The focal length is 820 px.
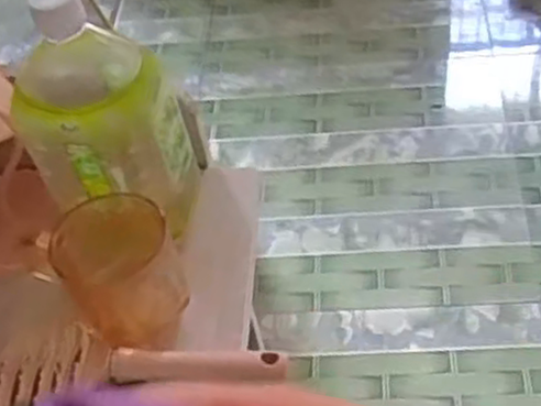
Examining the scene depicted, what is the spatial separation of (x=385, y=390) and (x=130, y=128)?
77.9cm

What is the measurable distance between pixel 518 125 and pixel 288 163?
44.5 centimetres

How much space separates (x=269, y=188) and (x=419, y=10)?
23.54 inches

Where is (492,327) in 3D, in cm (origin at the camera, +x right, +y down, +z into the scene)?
(34.3, 19.3, 125.2)

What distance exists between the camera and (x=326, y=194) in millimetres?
1483

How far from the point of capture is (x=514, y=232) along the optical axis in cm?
136.5

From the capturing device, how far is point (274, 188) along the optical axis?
1504mm

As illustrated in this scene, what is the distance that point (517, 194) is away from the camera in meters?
1.424

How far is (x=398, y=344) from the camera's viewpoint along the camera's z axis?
1246mm

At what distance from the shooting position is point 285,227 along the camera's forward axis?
1433 millimetres

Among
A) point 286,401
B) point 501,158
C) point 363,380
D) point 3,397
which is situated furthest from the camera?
point 501,158

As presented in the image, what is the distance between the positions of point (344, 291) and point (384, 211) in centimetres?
18.9

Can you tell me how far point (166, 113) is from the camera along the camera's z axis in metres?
0.565

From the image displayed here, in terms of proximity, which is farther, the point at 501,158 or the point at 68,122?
the point at 501,158

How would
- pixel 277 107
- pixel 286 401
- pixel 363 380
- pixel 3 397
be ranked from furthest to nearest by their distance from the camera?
1. pixel 277 107
2. pixel 363 380
3. pixel 3 397
4. pixel 286 401

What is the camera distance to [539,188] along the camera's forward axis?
1420 millimetres

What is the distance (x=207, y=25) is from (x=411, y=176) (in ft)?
2.113

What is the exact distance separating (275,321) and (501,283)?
0.368 metres

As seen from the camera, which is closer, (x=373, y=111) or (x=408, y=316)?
(x=408, y=316)

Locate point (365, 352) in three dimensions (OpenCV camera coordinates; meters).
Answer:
(0.144, 0.227, 1.241)

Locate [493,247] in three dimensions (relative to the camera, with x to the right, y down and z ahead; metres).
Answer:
(0.372, 0.073, 1.352)

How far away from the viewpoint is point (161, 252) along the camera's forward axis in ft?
1.827

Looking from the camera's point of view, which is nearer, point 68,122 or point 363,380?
point 68,122
